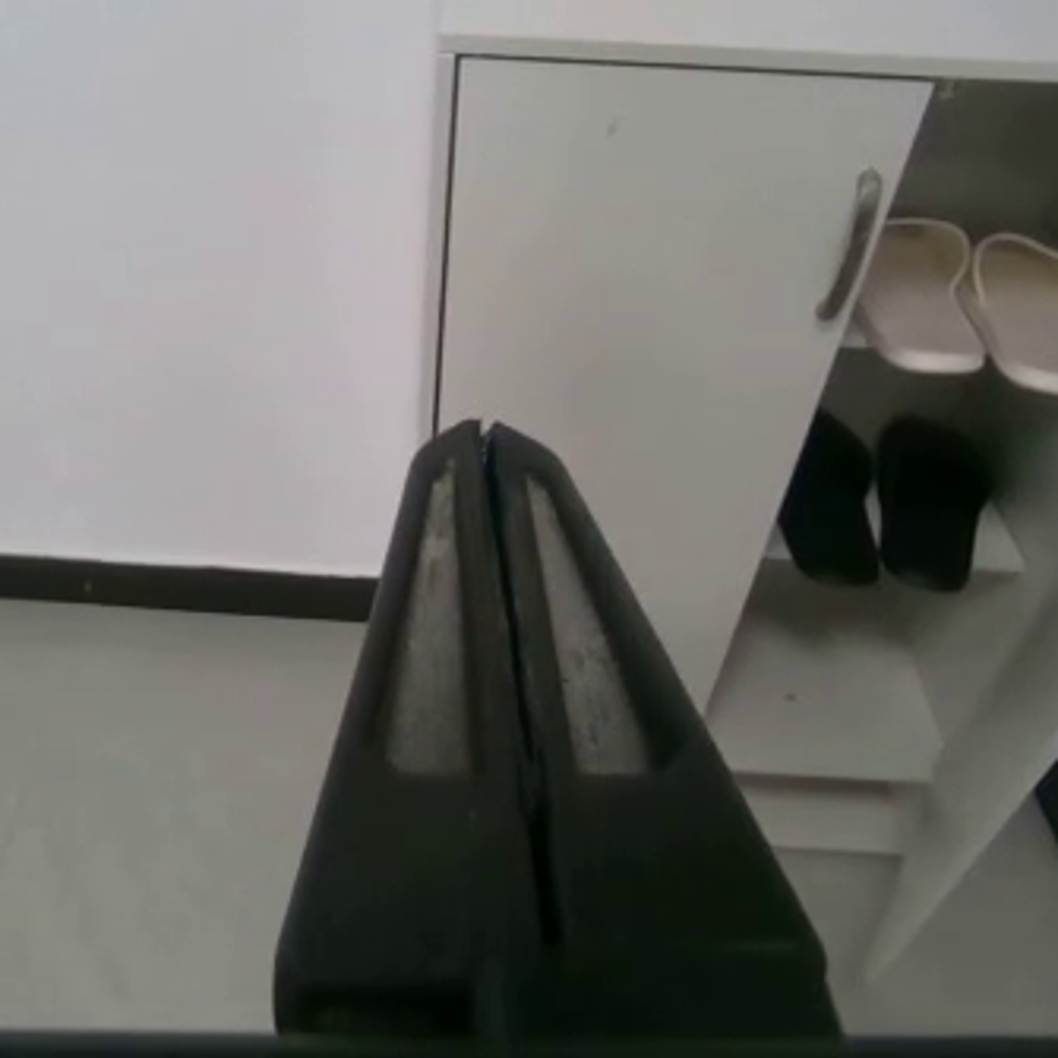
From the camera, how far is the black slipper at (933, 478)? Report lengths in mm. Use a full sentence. Measured from the camera, the black slipper at (933, 478) is 896 mm away.
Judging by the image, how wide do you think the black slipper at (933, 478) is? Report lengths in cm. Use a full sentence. The breadth of the black slipper at (933, 478) is about 8.4 cm.
